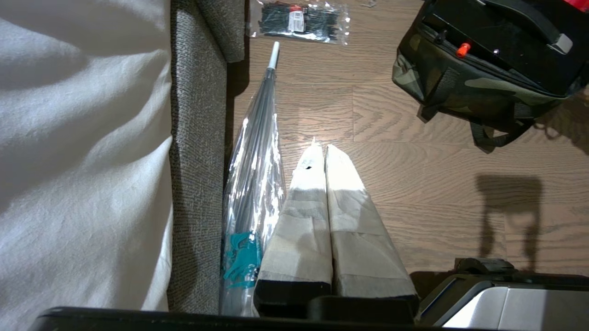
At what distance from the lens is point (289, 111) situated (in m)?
0.672

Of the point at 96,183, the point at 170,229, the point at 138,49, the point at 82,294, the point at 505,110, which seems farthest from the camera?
the point at 505,110

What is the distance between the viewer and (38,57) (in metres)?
0.159

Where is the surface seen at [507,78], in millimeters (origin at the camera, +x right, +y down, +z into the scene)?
(372, -160, 521)

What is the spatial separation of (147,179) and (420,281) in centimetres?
57.0

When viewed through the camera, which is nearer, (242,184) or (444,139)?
(242,184)

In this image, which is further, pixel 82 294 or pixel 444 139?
pixel 444 139

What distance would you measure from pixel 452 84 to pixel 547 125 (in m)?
0.272

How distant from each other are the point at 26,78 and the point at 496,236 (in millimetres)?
754

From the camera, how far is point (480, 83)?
54.8cm

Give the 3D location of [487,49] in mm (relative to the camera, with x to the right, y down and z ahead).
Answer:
(337, -212, 521)

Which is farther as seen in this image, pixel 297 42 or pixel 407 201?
pixel 297 42

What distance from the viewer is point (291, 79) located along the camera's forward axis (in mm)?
684

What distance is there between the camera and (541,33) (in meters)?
0.510

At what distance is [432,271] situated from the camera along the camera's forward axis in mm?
615

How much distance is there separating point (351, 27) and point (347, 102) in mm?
186

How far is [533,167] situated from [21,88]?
0.817 meters

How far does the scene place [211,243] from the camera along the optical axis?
0.449 m

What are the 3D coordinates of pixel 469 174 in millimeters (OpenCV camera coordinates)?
(374, 10, 643)

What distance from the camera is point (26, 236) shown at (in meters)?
0.148

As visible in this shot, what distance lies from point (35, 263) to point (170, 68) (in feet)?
0.773

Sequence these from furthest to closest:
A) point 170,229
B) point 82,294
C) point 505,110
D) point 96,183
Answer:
point 505,110 → point 170,229 → point 96,183 → point 82,294

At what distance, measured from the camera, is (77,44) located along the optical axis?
0.186m
